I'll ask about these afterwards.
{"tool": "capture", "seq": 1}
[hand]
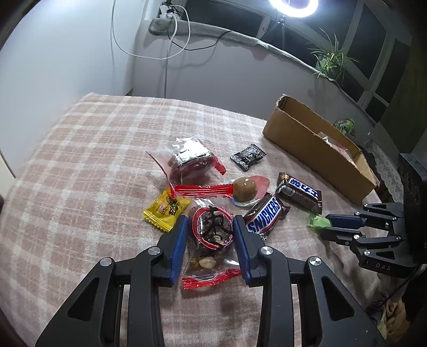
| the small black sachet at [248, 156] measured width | 2.4 centimetres. |
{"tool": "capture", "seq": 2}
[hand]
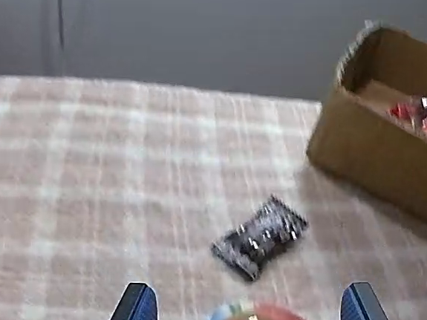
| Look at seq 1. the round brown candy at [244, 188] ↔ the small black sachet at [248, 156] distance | 6.4 centimetres. |
